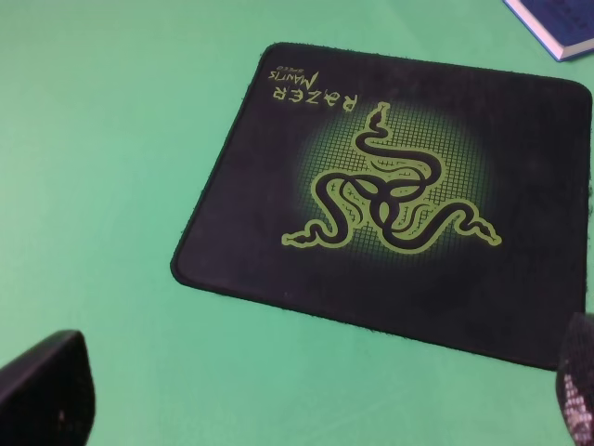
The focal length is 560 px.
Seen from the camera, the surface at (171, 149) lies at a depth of 455 mm.
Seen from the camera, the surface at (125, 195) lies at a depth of 434 mm.
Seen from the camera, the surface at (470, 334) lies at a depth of 362 mm.
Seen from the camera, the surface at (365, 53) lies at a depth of 497 mm.
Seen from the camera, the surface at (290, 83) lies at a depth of 485 mm.
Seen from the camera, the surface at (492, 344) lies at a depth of 358 mm.
